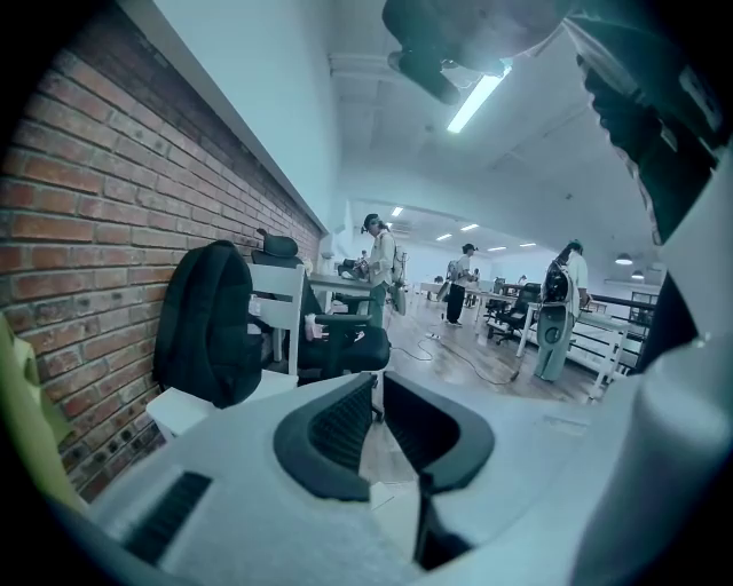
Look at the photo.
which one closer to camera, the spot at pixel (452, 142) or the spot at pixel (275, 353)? the spot at pixel (275, 353)
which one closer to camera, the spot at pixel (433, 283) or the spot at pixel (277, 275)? the spot at pixel (277, 275)
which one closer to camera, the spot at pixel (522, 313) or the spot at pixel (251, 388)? the spot at pixel (251, 388)
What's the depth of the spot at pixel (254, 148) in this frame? around 0.61 m
